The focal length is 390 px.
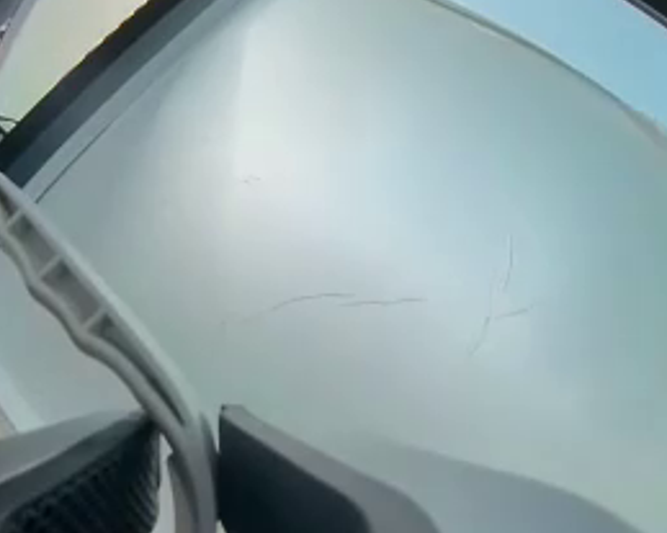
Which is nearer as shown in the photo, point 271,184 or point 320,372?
point 320,372

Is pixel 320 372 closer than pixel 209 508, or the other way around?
pixel 209 508

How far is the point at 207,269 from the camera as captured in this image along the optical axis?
618 millimetres

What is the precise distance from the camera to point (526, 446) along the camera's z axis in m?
0.60

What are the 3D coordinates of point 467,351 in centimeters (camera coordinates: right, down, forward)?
(20.8, 13.0, 62.5)

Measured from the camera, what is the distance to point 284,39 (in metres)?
0.77

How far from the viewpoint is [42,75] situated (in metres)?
0.85

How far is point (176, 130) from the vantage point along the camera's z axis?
27.05 inches

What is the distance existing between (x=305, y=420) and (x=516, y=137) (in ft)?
2.07

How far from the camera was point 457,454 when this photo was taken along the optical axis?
0.58m

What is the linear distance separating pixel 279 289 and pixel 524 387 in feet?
1.36

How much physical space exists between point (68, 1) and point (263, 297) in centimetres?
120.9

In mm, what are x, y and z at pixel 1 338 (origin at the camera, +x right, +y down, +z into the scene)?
(-594, 156, 541)

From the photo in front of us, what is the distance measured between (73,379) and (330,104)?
69.3cm

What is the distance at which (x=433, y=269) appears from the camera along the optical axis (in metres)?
0.66

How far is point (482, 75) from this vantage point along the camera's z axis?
781 mm

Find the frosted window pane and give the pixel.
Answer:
(459, 217)

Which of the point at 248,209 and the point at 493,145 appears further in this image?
the point at 493,145
